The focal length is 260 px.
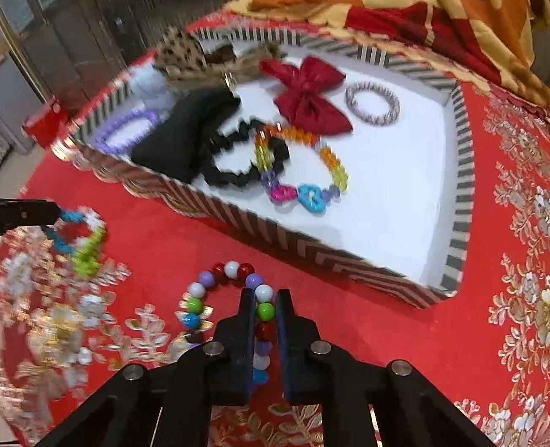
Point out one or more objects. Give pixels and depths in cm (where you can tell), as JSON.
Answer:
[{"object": "striped tray", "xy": [464, 185], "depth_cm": 13.9}, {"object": "black scrunchie", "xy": [244, 159]}, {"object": "silver ring-shaped band", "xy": [373, 102]}, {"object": "black pouch", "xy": [189, 134], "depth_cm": 17.4}, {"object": "desk", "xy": [468, 354]}, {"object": "red bow", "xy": [310, 94], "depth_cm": 20.3}]

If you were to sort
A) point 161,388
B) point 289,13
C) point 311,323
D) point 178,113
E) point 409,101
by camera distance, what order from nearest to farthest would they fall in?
point 161,388 → point 311,323 → point 178,113 → point 409,101 → point 289,13

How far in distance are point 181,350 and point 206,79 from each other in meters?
0.233

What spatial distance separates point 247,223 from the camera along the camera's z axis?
0.144 m

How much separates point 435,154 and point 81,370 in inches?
12.79

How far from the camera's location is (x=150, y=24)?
0.730m

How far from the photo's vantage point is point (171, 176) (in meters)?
0.166

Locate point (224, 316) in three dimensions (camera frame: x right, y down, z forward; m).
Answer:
(-0.029, 0.054, 0.142)

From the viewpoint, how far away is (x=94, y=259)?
0.517ft

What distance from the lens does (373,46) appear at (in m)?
0.289

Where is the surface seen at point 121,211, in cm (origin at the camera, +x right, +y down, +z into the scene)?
(-12.2, -1.1, 18.2)

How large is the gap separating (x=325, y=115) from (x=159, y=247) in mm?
160

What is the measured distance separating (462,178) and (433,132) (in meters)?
0.079

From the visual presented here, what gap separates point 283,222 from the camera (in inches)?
6.55

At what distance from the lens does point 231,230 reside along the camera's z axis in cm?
16.8

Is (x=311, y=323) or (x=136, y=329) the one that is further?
(x=136, y=329)

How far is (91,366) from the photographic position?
0.126 m

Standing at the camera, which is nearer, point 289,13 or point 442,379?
point 442,379
